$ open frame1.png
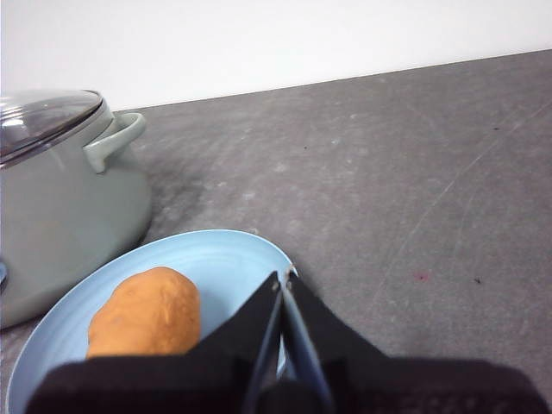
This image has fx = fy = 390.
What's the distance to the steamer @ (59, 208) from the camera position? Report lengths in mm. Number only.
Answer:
303
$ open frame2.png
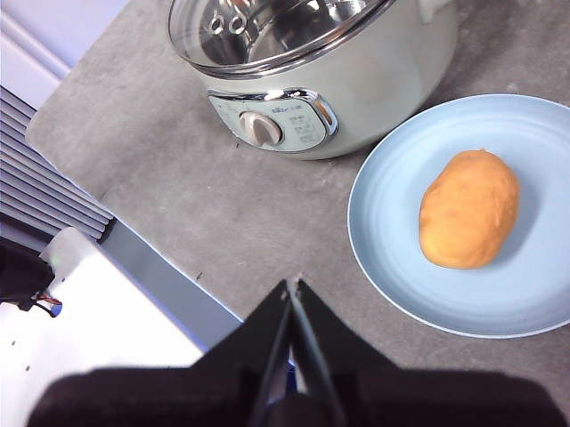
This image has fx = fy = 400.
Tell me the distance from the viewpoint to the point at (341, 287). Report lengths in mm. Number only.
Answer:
344
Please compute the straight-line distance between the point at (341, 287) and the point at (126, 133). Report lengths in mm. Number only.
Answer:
413
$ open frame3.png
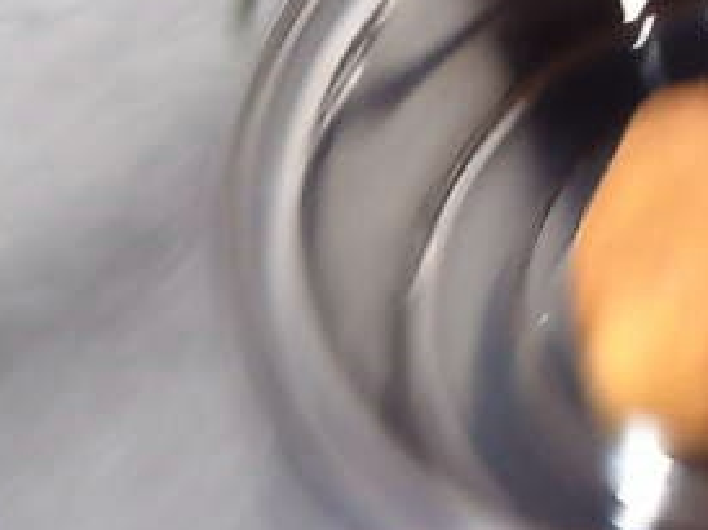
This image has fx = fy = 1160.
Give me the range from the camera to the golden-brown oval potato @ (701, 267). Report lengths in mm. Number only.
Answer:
270
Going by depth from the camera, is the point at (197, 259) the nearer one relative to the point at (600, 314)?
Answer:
no
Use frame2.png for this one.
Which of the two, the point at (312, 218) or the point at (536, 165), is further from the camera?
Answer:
point at (312, 218)
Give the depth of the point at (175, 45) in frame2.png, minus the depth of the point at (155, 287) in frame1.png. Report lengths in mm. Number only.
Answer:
101
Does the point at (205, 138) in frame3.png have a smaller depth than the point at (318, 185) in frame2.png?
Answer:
no
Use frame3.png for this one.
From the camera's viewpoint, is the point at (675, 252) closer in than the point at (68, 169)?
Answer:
yes
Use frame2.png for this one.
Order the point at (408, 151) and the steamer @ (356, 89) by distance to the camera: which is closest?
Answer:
steamer @ (356, 89)
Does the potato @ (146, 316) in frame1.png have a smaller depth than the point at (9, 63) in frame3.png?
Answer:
yes
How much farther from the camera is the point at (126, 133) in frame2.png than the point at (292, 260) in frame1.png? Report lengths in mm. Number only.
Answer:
255
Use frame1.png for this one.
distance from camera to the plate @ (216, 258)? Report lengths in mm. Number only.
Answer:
343
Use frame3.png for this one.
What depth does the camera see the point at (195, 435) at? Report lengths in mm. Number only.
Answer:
429
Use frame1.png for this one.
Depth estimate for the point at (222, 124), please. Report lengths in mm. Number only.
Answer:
663
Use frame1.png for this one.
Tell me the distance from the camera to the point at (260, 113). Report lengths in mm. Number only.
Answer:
668
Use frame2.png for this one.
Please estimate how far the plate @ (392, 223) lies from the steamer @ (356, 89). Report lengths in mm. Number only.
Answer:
116
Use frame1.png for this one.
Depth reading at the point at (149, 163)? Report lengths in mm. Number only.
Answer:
585
